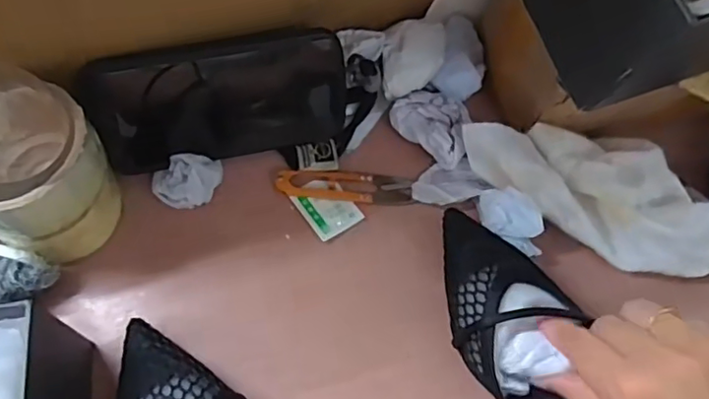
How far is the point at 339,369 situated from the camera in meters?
0.370

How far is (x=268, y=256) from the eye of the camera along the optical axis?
402mm

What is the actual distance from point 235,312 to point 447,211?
157 millimetres

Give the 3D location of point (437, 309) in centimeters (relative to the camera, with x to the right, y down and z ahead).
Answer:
(5.3, 7.0, 38.0)

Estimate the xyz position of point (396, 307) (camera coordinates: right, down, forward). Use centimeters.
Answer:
(2.7, 7.1, 38.6)

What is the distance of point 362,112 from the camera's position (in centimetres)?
44.4

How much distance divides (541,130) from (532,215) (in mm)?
61

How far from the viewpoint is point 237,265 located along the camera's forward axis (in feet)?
1.311

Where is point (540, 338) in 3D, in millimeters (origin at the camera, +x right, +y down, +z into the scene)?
(106, 79, 343)

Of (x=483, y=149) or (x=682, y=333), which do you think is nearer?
(x=682, y=333)

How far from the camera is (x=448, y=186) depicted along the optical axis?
420mm

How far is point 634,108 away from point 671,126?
0.060 meters

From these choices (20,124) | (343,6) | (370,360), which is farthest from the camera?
(343,6)

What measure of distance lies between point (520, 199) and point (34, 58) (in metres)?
0.308

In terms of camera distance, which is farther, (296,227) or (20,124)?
(296,227)

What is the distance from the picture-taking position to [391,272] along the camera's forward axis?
396mm

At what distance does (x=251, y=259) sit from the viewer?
1.316ft

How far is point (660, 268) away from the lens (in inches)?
15.53

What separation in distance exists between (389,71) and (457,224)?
122 mm

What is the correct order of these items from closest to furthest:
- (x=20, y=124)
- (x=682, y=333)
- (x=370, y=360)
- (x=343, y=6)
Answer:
(x=682, y=333), (x=20, y=124), (x=370, y=360), (x=343, y=6)

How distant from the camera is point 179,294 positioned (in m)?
0.388

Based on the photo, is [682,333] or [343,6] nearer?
[682,333]

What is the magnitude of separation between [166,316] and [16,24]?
0.194m
